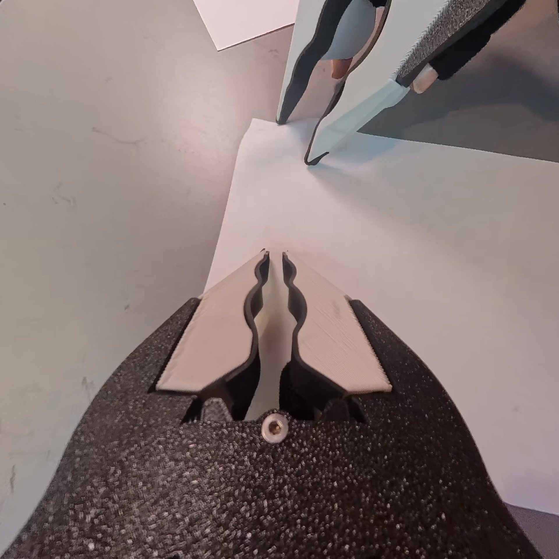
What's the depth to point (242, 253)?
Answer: approx. 15.7 cm
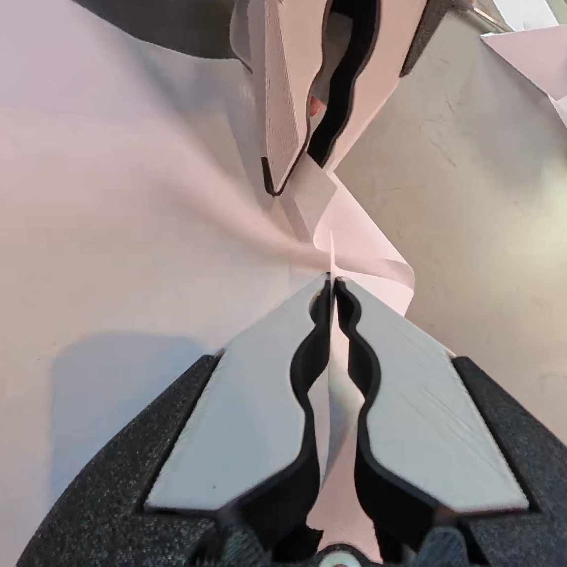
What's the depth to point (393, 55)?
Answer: approx. 16.5 cm
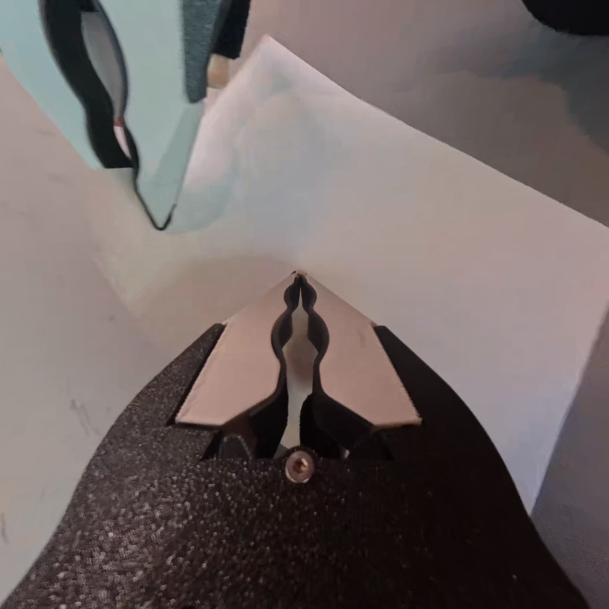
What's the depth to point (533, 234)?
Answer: approx. 16.6 cm
